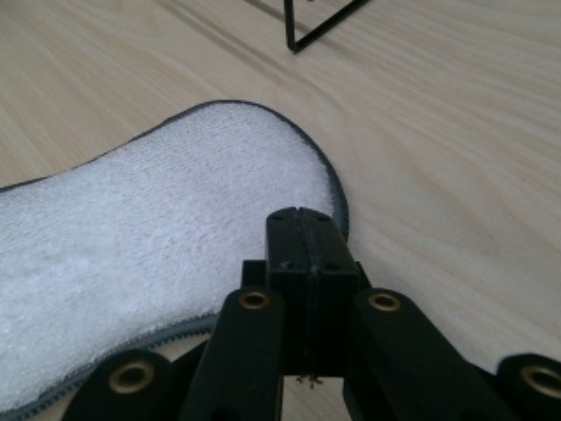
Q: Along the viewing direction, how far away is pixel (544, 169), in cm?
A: 15.1
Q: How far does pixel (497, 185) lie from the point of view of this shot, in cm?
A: 14.9
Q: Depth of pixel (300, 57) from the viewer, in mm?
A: 193
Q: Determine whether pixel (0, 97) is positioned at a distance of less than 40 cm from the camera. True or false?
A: true
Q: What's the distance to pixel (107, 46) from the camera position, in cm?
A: 21.1
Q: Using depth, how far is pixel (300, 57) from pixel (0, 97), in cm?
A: 16.4
